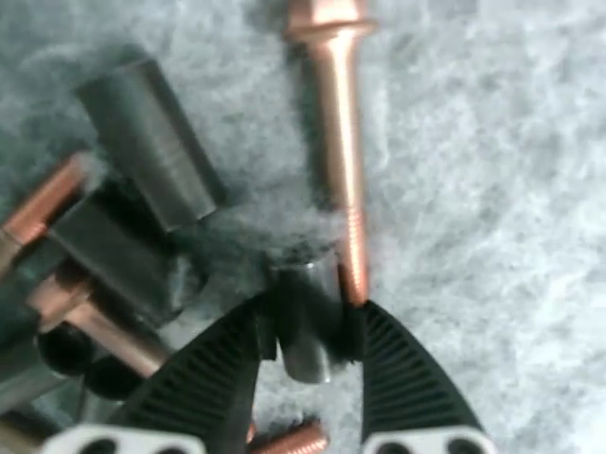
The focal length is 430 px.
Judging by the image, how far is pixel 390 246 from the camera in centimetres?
11.2

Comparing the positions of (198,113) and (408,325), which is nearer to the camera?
(198,113)

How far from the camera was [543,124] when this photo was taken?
0.324ft

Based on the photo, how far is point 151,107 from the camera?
0.089 metres

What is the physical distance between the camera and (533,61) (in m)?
0.093

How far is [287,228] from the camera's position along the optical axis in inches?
4.23

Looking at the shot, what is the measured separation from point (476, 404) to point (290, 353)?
0.207ft

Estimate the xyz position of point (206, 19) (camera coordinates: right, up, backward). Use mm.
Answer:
(-22, 42, -86)

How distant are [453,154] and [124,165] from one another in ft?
0.244

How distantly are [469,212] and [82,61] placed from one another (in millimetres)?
94

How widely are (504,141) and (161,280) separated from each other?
3.44 inches

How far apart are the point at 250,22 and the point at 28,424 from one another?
132 mm

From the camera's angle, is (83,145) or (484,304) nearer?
(83,145)

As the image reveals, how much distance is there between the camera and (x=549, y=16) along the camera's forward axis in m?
0.088

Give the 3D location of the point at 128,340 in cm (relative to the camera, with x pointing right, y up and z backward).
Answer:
(-4.7, -2.8, -10.7)

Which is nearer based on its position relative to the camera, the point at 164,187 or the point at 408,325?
the point at 164,187

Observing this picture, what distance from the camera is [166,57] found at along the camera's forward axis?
0.089 m

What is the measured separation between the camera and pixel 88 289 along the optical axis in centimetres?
10.1

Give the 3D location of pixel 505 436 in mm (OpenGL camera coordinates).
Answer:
(61, -67, -137)

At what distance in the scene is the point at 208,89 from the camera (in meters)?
0.092

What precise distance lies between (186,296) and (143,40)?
0.059 m
